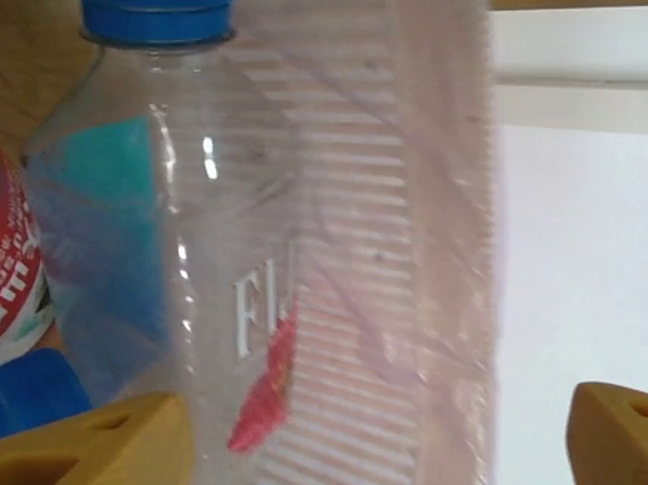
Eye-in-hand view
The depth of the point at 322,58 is 136 millimetres.
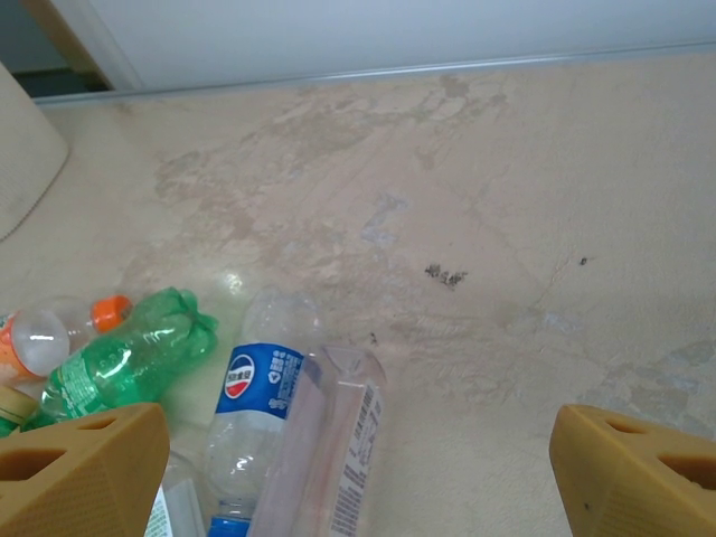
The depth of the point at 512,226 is 351 millimetres.
